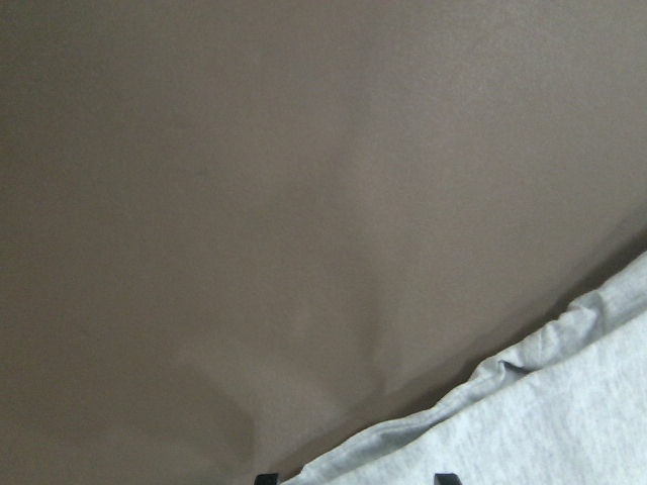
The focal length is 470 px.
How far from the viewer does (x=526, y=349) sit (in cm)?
18.1

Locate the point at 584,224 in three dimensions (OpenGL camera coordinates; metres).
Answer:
(0.109, 0.009, -0.196)

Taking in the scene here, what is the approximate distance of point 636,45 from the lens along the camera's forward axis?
7.66 inches

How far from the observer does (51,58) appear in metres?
0.135

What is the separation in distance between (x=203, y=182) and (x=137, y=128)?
0.082 feet

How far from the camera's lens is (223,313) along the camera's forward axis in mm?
157

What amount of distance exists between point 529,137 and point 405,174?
55mm

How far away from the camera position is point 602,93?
0.192 meters

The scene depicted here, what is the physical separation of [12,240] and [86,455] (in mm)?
71

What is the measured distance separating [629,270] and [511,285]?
0.049 m

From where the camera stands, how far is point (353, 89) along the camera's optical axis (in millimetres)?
162

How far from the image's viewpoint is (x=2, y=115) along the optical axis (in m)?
0.133

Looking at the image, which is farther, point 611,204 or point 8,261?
point 611,204

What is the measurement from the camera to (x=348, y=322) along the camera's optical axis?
170 mm

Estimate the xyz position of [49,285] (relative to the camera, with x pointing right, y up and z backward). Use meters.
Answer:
(-0.083, -0.012, -0.141)

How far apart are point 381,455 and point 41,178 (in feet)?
0.484

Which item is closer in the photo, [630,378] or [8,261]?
[8,261]

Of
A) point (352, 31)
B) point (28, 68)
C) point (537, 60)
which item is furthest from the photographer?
point (537, 60)

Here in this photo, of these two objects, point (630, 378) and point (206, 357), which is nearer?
point (206, 357)

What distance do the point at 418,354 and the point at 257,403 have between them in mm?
63

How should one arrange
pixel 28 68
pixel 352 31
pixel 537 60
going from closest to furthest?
pixel 28 68, pixel 352 31, pixel 537 60

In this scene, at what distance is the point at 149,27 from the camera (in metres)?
0.142

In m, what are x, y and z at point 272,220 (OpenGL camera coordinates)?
(-0.017, 0.008, -0.158)
